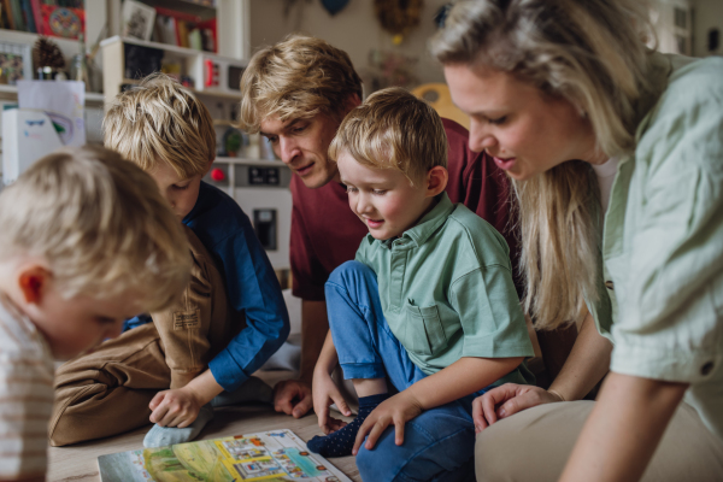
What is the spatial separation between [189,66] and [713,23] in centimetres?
554

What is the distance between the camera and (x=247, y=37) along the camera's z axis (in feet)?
11.5

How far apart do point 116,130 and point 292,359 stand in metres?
0.84

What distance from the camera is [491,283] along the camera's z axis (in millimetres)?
995

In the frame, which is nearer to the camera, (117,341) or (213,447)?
(213,447)

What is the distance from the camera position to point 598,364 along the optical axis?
1.05m

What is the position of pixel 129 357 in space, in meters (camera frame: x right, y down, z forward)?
(-0.53, 0.26, 1.33)

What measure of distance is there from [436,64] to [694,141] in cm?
33

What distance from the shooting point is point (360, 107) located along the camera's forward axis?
3.78ft

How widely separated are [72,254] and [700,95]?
2.14ft

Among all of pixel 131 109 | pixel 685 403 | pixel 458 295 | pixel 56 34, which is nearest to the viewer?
pixel 685 403

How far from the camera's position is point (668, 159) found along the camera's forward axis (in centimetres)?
57

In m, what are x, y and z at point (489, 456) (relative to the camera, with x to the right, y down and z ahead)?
(0.18, 0.31, 0.83)

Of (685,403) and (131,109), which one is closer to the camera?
(685,403)

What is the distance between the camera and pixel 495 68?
644 millimetres

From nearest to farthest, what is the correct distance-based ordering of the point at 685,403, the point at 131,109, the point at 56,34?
the point at 685,403, the point at 131,109, the point at 56,34

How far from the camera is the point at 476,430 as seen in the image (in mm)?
930

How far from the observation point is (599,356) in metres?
1.06

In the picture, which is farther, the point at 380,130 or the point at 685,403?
the point at 380,130

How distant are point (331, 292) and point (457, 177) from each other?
402mm

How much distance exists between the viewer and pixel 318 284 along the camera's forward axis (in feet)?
5.27

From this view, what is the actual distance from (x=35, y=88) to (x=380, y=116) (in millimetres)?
2412

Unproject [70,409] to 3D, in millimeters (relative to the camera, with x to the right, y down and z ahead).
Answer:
(-576, 333, 1154)
